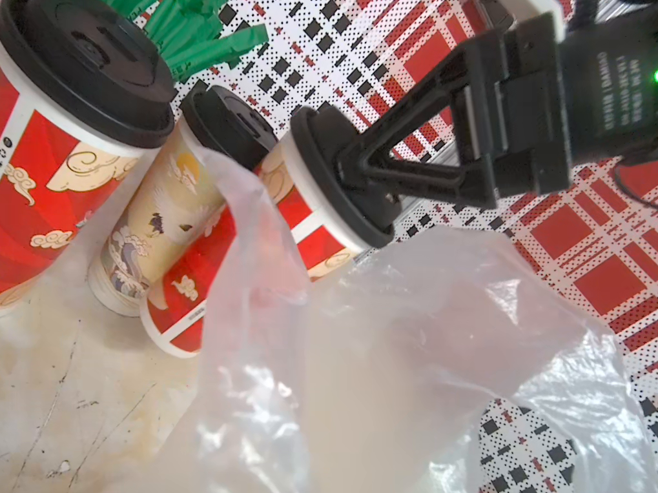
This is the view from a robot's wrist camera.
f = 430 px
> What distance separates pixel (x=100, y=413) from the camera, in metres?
0.281 m
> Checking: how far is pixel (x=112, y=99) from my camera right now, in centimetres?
20.1 cm
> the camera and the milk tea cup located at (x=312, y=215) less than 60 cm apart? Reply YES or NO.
YES
